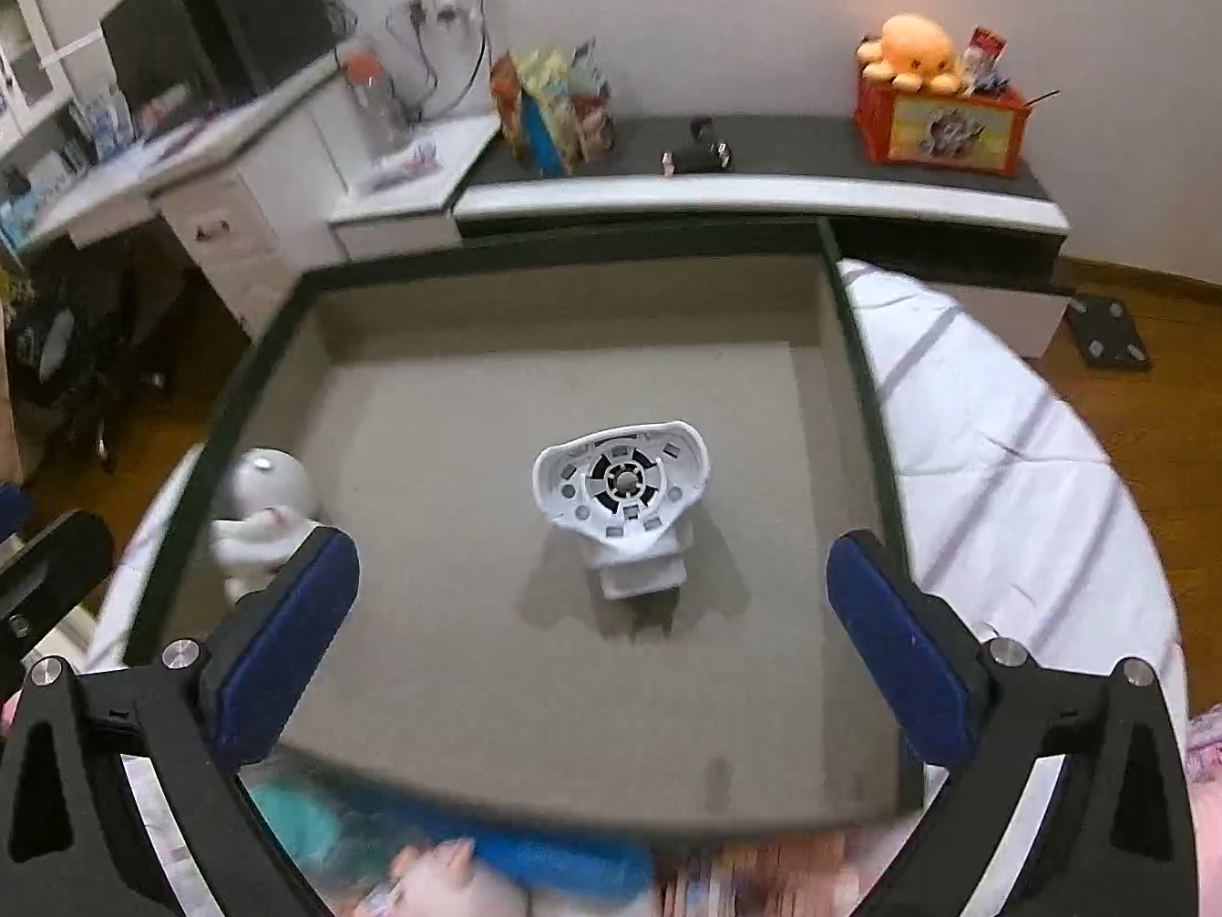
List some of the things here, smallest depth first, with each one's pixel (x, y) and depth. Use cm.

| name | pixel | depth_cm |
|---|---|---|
| white plastic part | [627, 491] | 18.2 |
| white figurine | [272, 498] | 20.2 |
| orange plush toy | [914, 53] | 72.5 |
| red box | [978, 132] | 78.0 |
| snack bag | [979, 61] | 79.2 |

